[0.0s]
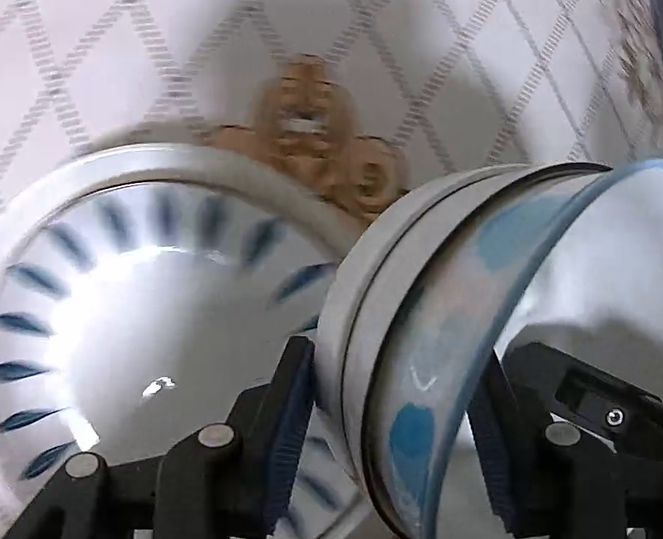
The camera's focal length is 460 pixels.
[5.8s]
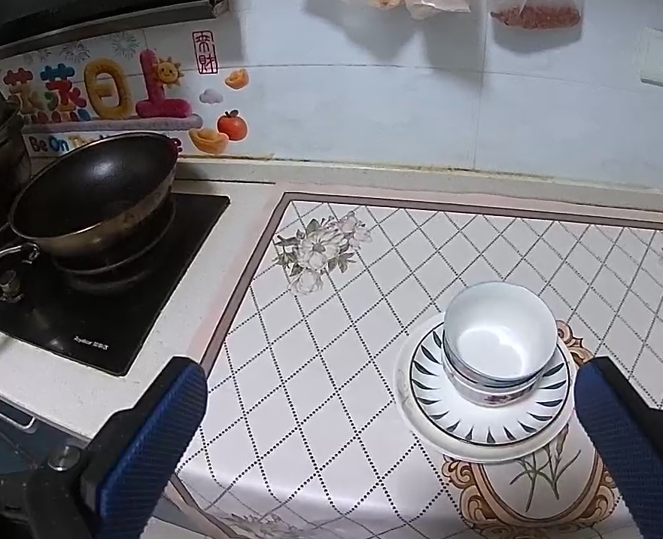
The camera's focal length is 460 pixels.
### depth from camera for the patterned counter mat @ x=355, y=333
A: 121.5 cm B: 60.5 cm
B

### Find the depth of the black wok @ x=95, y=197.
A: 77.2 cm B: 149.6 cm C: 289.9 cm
A

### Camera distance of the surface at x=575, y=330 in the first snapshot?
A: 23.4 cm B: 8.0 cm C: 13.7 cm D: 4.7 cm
C

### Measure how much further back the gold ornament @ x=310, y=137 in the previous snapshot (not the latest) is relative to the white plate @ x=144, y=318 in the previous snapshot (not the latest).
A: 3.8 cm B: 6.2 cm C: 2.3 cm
A

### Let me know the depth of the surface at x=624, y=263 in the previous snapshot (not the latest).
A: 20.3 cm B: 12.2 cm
B

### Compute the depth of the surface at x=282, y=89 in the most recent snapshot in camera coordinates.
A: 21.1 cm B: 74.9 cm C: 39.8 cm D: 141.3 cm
B

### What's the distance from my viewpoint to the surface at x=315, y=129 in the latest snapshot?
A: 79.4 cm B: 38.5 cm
A

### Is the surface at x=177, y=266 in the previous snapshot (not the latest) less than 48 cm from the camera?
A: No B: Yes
B

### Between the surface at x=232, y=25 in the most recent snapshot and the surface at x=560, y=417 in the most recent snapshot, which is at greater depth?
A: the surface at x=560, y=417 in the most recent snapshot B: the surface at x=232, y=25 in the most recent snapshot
B

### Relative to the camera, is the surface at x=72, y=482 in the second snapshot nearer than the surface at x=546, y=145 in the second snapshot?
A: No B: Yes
B

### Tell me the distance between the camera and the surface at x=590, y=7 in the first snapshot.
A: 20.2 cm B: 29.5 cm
B

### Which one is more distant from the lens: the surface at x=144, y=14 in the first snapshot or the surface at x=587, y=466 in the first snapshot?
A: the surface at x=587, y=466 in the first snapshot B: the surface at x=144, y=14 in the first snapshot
B

